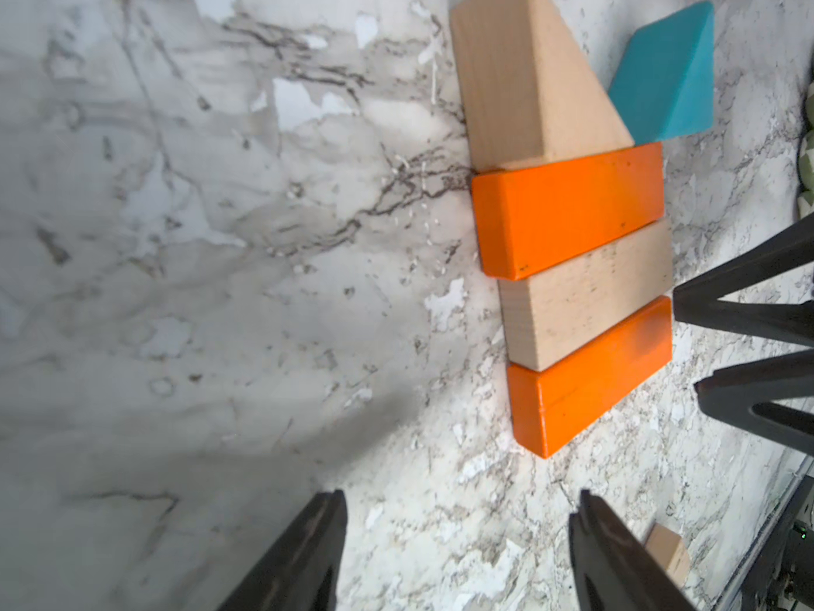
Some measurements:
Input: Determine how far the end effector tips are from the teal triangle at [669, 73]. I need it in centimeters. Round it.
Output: Around 15 centimeters, I'd say.
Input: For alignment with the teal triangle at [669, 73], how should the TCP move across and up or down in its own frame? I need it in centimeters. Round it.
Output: To center the teal triangle at [669, 73] on the tool axis, the gripper moves 7 centimeters to the right and 9 centimeters up.
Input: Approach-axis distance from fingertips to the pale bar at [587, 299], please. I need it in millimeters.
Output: About 54 millimeters.
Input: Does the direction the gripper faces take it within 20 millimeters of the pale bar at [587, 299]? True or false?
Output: false
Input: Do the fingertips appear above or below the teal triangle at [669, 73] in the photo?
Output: The fingertips appear below the teal triangle at [669, 73] in the photo.
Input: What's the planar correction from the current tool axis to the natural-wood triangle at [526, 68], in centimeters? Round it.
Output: It's 2 centimeters to the right and 9 centimeters up.
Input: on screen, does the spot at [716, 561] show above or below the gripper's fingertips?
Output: The spot at [716, 561] appears below the gripper's fingertips in the shot.
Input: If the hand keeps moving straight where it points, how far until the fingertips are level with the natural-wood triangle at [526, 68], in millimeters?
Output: Roughly 44 millimeters ahead of the tips.
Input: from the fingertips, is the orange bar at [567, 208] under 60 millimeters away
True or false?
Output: false
